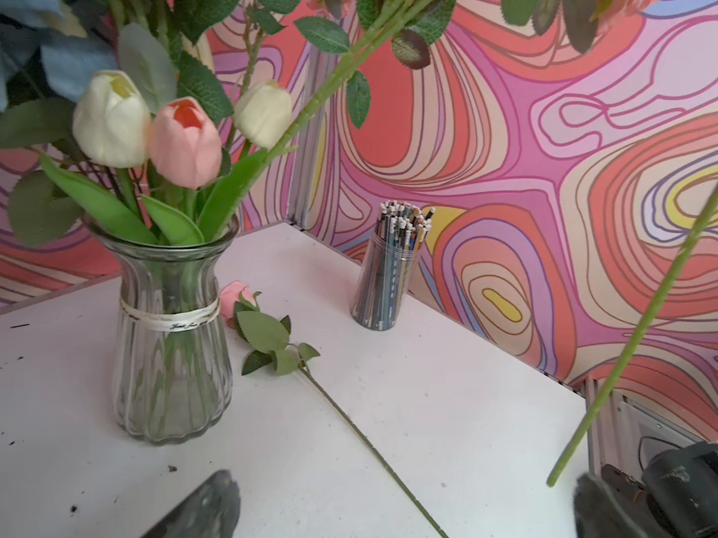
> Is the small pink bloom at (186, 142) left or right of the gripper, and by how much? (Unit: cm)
left 10.5 cm
